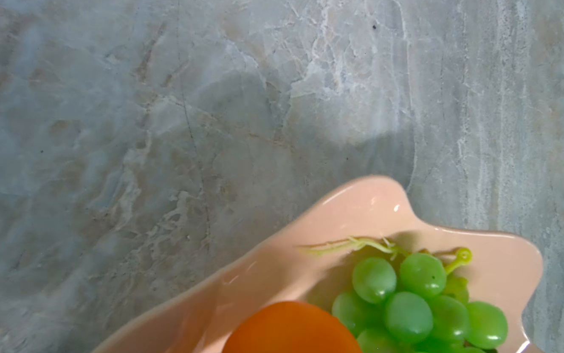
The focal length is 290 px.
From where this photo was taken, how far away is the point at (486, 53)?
246 mm
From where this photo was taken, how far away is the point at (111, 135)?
134 mm
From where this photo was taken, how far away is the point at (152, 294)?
130 mm
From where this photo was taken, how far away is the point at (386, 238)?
125 mm
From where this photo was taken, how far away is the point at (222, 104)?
156 mm
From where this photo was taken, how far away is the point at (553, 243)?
253 mm
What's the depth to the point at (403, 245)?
128 mm
